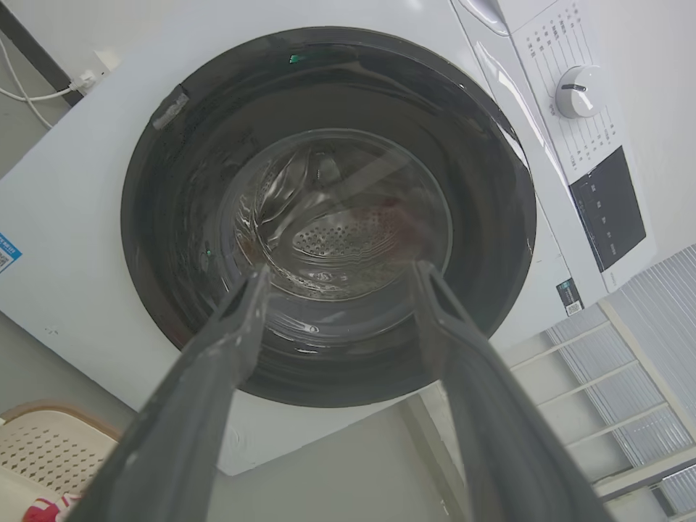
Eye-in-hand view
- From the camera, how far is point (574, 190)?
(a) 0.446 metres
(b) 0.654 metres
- a
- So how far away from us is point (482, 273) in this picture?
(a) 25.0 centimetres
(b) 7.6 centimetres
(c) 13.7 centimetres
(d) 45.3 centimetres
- d
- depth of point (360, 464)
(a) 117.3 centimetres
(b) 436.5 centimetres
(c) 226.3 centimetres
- a
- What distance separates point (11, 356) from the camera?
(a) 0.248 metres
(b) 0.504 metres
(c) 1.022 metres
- b
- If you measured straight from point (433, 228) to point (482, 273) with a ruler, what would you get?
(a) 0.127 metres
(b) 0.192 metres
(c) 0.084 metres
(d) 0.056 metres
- c
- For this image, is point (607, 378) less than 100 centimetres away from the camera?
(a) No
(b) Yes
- a
